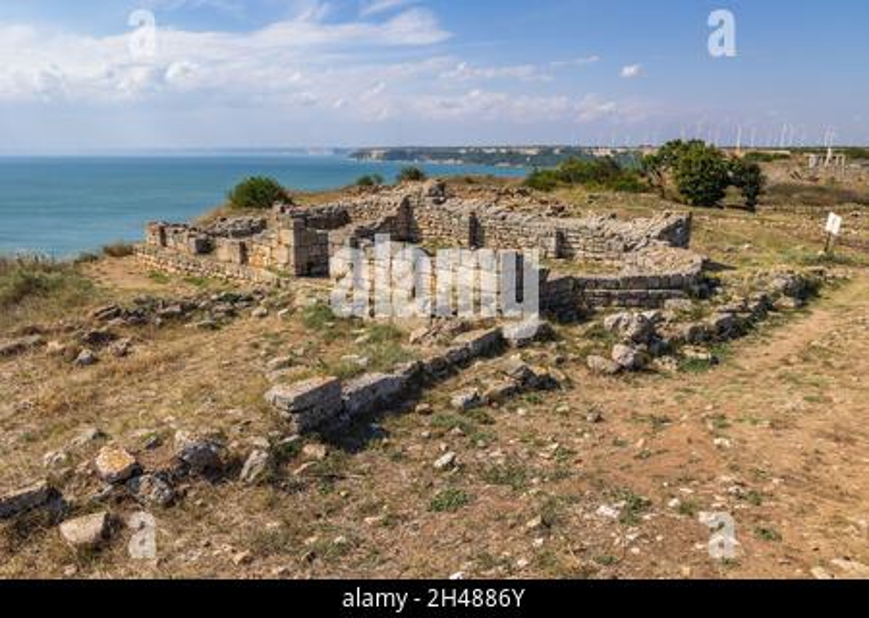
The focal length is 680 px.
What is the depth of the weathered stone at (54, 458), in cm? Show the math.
Opposite edges: (41, 461), (69, 456)
Physical size ≈ 28.2 cm
Size in pixels = √((69 - 41)² + (461 - 456)²) = 28 px
Distance from the camera = focal length · physical size / size in pixels = 680 · 28.2 / 28 = 684.9 cm
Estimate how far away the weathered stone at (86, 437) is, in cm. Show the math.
Opposite edges: (70, 444), (104, 431)
Physical size ≈ 38.5 cm
Size in pixels = √((104 - 70)² + (444 - 431)²) = 36 px
Distance from the camera = focal length · physical size / size in pixels = 680 · 38.5 / 36 = 727.2 cm
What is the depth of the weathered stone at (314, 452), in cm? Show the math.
Opposite edges: (301, 452), (328, 452)
Physical size ≈ 27.8 cm
Size in pixels = 328 - 301 = 27 px
Distance from the camera = focal length · physical size / size in pixels = 680 · 27.8 / 27 = 700.1 cm
